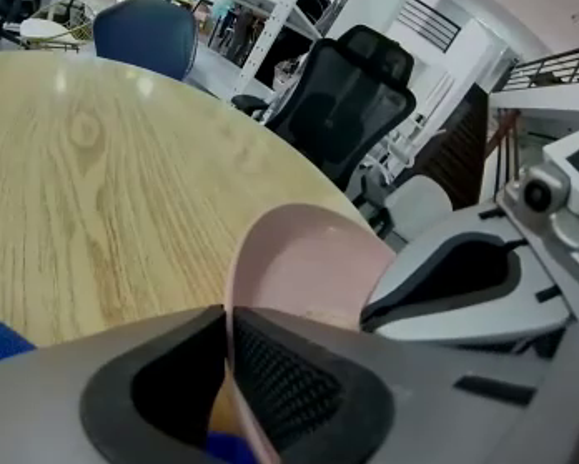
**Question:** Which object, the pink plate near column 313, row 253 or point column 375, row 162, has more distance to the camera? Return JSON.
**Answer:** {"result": "point column 375, row 162"}

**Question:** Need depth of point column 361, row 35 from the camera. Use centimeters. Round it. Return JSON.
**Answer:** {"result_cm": 91}

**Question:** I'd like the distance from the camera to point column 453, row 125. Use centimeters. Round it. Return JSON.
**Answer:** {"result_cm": 266}

